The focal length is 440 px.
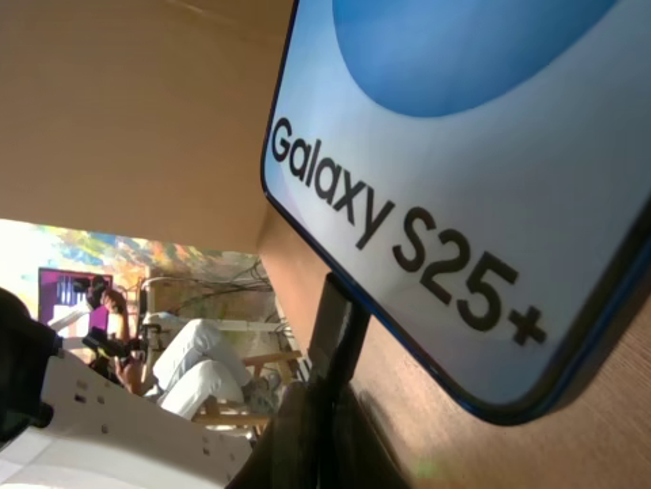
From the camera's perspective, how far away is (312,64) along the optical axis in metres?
0.083

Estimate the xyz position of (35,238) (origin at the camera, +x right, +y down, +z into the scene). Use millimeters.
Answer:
(-1615, -34, 2448)

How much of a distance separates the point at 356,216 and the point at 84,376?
0.899 feet

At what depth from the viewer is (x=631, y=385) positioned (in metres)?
0.259

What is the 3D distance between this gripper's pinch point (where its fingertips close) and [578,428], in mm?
264

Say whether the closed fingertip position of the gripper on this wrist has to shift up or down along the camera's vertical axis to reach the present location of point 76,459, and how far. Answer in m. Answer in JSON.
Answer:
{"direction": "down", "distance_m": 0.091}

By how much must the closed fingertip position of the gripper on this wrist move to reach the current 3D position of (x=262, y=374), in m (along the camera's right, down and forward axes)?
(-0.302, 0.587, 2.021)

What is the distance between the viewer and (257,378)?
2068 millimetres

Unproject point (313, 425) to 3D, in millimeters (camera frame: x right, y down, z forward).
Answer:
(-2, 30, 73)

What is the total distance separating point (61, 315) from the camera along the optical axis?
6.906 ft

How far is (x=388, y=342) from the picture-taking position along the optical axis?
47.2cm

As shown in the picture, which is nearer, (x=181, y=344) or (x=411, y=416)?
(x=411, y=416)

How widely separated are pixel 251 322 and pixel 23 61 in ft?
6.978

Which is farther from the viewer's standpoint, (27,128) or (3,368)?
(27,128)

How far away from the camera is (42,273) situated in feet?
7.364

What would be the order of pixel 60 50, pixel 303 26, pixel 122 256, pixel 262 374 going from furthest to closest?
pixel 122 256 → pixel 262 374 → pixel 60 50 → pixel 303 26

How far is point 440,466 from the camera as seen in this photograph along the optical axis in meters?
0.386

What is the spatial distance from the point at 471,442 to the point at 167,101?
641 mm

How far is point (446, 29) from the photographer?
60 mm

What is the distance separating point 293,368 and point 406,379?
181.1cm

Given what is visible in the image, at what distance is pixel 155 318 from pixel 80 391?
7.238 feet

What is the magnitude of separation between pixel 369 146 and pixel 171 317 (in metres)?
2.462

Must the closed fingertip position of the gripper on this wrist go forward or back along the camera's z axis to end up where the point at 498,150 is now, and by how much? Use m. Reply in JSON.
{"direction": "back", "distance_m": 0.041}

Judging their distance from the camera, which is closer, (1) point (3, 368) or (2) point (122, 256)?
(1) point (3, 368)

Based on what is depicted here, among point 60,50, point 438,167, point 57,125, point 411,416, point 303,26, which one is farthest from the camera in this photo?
point 57,125

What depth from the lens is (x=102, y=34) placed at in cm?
63.2

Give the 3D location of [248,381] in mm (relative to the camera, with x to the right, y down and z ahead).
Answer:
(-341, 608, 1965)
